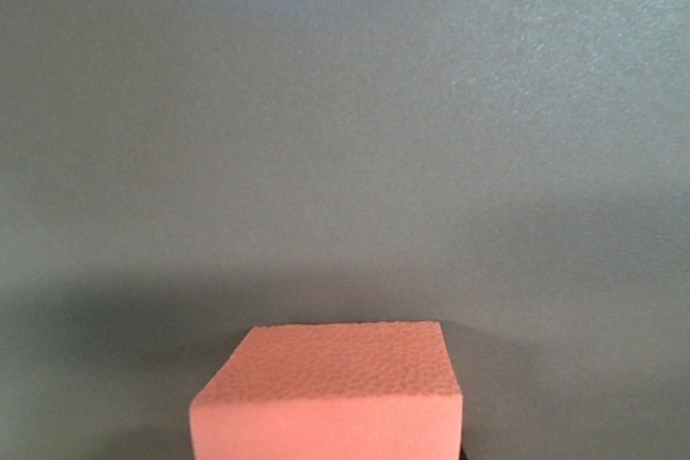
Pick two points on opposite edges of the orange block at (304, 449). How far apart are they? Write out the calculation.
Real span: about 6.0 cm
Opposite edges: (194, 449), (459, 449)
Span in the image = 459 - 194 = 265 px
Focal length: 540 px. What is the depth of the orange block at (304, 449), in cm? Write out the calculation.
Distance from the camera = focal length * real span / span in the image = 540 * 6.0 / 265 = 12.2 cm
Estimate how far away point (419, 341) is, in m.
0.16
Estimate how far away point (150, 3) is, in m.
0.17
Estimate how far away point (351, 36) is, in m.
0.16
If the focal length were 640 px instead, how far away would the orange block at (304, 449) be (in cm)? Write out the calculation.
Distance from the camera = focal length * real span / span in the image = 640 * 6.0 / 265 = 14.5 cm
